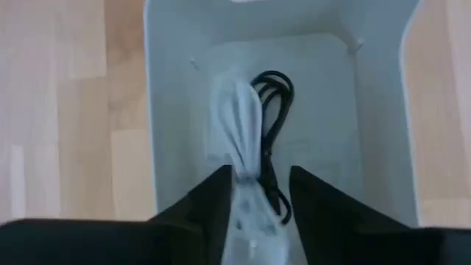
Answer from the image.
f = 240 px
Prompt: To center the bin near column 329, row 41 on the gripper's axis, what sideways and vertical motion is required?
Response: right 6.3 centimeters; up 6.0 centimeters

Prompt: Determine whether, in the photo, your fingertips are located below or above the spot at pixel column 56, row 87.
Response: below

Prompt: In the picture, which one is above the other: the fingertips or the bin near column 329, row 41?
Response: the bin near column 329, row 41

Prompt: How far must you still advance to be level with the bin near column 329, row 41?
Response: 10.8 centimeters

